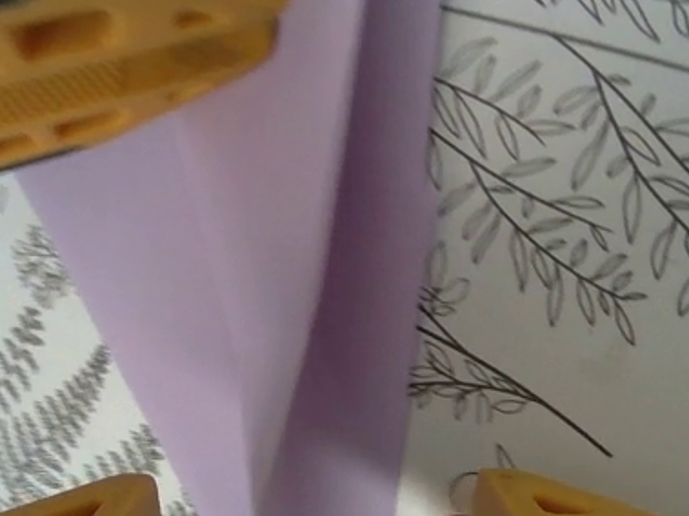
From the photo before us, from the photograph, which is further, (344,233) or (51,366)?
(51,366)

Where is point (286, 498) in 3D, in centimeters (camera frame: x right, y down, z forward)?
(-1.0, 4.1, 12.1)

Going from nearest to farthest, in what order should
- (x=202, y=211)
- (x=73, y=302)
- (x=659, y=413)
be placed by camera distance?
(x=659, y=413) → (x=202, y=211) → (x=73, y=302)

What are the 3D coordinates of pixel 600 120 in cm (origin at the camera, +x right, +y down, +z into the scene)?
(3.2, -1.7, 9.1)

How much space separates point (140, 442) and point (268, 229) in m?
0.054

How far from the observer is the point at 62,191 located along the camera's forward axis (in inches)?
5.61

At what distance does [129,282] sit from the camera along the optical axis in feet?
0.443

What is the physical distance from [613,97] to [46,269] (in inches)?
4.49

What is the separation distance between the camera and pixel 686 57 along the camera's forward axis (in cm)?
8.5

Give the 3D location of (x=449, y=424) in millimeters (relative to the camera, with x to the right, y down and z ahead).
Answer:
(15, 24, 105)

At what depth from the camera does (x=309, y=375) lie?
11.6cm

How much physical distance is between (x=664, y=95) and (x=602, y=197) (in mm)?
14

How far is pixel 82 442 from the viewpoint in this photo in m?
0.147

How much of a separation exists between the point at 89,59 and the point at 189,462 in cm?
8.1

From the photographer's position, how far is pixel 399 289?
4.23 inches

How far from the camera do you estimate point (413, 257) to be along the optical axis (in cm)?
10.6

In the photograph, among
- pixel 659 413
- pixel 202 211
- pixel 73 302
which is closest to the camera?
pixel 659 413

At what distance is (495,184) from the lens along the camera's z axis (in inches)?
3.88

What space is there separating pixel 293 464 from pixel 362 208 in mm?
45

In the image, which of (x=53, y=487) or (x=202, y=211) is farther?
(x=53, y=487)

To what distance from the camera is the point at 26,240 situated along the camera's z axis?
150 millimetres

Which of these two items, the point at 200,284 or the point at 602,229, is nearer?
the point at 602,229

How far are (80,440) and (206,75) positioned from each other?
8.9 cm
